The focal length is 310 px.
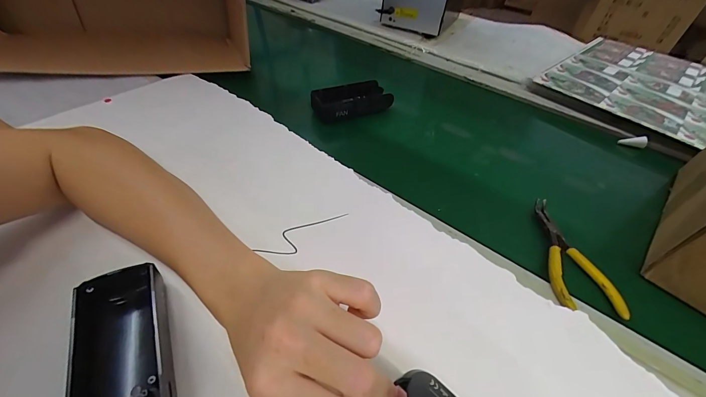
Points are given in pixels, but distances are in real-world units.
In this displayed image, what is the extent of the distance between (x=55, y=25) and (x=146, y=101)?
11.09 inches

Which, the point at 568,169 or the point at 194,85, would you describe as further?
the point at 194,85

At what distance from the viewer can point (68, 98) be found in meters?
0.386

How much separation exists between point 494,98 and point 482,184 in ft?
0.593

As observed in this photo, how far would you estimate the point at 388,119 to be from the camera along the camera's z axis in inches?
16.64

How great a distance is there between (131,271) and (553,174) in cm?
41.2

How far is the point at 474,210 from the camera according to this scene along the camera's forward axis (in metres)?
0.358

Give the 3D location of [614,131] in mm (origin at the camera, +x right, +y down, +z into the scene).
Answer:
(351, -90, 415)

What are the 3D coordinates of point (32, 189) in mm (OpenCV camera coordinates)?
(-232, -6, 224)

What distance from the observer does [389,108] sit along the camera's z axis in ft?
1.399

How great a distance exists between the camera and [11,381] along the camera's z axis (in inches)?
7.38

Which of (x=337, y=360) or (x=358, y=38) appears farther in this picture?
(x=358, y=38)

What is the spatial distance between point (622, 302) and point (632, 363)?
0.058m

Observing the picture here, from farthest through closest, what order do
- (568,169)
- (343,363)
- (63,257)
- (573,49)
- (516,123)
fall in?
1. (573,49)
2. (516,123)
3. (568,169)
4. (63,257)
5. (343,363)

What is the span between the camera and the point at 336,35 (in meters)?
0.637

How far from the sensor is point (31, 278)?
0.763ft

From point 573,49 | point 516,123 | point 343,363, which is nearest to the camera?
point 343,363

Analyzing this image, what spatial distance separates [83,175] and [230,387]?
0.188 meters

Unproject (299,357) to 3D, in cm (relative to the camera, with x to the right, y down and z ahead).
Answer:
(-2.4, 7.1, 13.8)

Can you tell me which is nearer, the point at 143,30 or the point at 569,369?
the point at 569,369

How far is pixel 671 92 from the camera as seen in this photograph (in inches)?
19.06

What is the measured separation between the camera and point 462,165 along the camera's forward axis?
0.364m

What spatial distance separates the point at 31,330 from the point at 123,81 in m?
0.335
